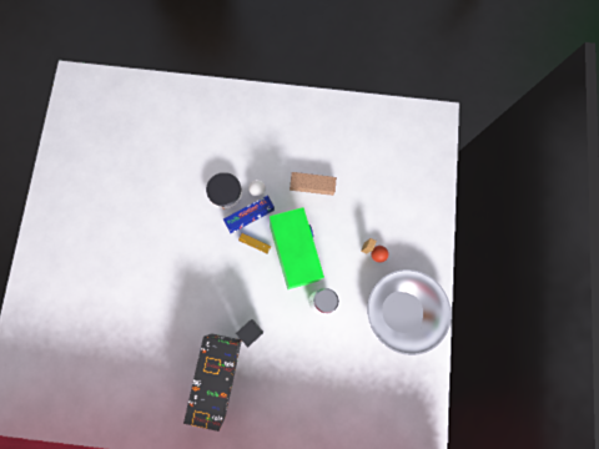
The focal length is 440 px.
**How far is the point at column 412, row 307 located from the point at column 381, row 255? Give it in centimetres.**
about 15 cm

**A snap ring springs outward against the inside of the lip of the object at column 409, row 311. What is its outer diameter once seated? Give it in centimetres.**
about 18 cm

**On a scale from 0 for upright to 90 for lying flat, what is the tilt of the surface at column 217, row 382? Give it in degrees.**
about 90°

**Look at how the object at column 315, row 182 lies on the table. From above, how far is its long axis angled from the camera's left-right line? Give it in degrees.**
about 6°

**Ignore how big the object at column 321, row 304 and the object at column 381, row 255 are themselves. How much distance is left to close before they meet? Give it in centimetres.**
about 13 cm

